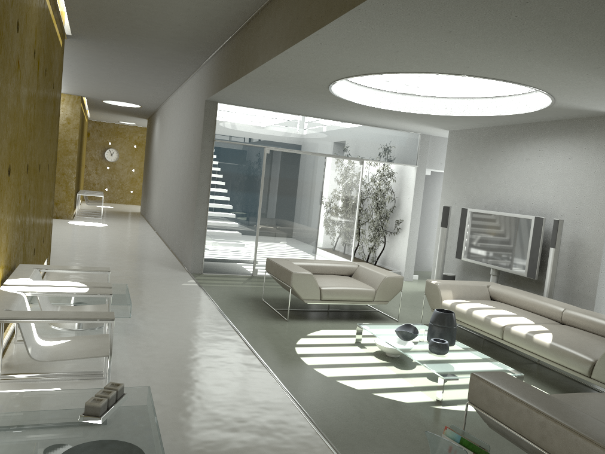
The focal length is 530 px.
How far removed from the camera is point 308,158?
8794mm

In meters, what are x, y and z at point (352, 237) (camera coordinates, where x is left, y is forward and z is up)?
(-0.87, 9.25, -0.18)

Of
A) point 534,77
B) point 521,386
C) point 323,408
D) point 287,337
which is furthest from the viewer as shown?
point 287,337

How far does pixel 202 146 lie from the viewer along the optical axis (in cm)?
820

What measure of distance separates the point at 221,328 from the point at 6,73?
10.2 ft

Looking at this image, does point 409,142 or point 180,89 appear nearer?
point 409,142

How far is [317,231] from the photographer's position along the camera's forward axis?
900cm

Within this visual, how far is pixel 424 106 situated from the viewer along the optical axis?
723cm

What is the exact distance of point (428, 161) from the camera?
9.69 m

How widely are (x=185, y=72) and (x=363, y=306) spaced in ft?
17.0

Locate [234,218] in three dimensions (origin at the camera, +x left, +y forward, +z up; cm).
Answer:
(110, 851, 14)

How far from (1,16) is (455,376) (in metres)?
3.95

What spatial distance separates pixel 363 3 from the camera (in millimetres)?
3252

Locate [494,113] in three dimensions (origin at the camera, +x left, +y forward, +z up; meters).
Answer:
(-2.46, 6.80, 1.46)

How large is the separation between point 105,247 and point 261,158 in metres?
3.77

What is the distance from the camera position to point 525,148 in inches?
282

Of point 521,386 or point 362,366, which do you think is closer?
point 521,386

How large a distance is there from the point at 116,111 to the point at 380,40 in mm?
14799

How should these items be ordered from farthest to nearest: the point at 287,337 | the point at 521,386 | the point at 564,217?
the point at 564,217 → the point at 287,337 → the point at 521,386

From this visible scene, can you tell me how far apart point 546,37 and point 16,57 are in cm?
364

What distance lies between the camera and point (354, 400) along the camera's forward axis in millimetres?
3966

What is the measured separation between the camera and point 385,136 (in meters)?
9.30

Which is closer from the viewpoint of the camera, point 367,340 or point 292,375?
point 292,375
